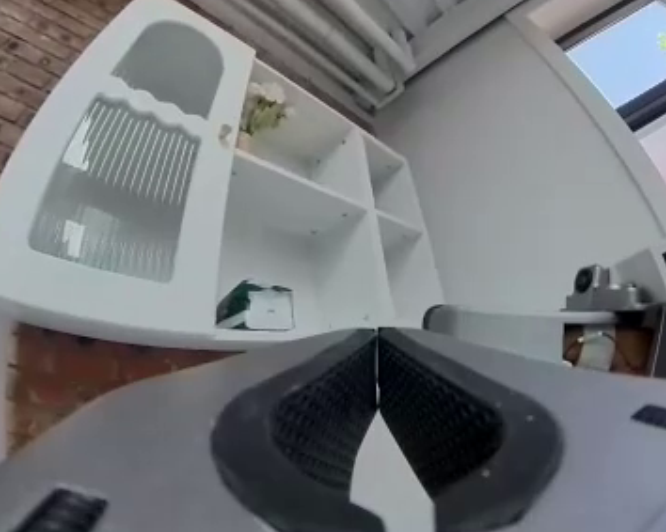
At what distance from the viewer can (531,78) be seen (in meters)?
0.97

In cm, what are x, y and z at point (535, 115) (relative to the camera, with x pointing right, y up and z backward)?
(92.5, 64.3, -96.2)

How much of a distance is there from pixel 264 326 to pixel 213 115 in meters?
0.39

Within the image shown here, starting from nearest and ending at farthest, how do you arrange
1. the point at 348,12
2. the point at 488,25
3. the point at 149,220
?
1. the point at 149,220
2. the point at 348,12
3. the point at 488,25

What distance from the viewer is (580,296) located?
17.8cm

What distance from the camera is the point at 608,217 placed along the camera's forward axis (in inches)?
29.66

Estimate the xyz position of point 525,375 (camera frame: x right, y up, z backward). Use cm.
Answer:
(5.2, -3.4, -7.1)

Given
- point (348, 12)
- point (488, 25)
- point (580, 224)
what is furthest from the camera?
point (488, 25)

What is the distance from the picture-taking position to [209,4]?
924 millimetres

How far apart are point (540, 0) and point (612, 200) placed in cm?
129.0

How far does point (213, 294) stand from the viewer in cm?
40.8

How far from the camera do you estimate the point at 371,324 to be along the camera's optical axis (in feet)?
2.36

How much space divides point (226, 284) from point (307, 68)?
50.24 inches

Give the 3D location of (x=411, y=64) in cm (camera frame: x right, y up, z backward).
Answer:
(41.5, 109.7, -125.3)

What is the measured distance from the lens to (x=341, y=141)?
0.92 meters

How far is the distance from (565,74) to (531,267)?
3.079 ft

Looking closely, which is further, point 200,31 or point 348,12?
point 348,12

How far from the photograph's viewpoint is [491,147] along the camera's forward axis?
1.12 metres

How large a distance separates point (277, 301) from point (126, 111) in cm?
39.8

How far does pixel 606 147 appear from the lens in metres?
0.74

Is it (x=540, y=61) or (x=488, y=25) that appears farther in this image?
(x=488, y=25)

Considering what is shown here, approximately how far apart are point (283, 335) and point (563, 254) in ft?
3.34

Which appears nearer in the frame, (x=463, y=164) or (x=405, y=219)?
(x=405, y=219)
